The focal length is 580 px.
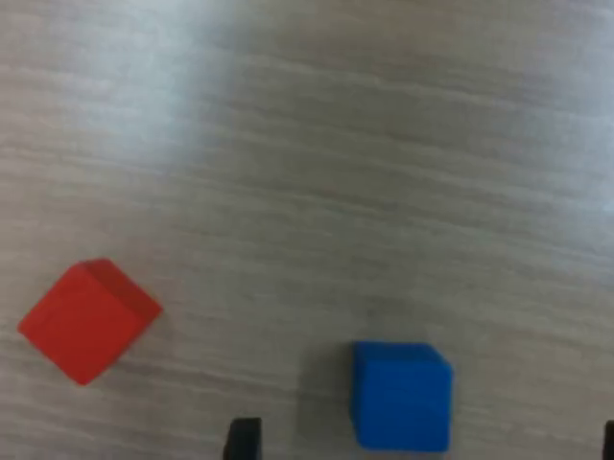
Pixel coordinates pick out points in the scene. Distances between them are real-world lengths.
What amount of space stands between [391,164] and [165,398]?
0.106 m

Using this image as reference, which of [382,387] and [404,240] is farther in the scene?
[404,240]

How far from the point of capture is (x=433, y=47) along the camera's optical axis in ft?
0.618

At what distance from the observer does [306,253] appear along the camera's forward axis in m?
0.191

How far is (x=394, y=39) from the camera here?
188mm

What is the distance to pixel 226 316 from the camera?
0.192 metres

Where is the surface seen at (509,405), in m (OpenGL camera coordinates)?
(0.067, -0.057, -0.194)

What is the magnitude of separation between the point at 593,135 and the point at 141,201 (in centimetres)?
14.7

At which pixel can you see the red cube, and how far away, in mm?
[89, 320], 166 mm

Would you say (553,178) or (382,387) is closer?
(382,387)

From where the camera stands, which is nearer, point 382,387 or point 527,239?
point 382,387

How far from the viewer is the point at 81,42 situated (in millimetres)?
187

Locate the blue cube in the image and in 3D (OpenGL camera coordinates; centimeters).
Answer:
(401,394), at (2.7, -4.6, -16.7)

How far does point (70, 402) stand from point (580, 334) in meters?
0.168

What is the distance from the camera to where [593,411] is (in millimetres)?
195

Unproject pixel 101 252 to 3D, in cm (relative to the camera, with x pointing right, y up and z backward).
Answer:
(-6.6, -0.7, -19.0)

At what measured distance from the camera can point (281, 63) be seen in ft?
0.617

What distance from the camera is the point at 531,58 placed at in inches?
7.44

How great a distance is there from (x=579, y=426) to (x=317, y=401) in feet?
0.285
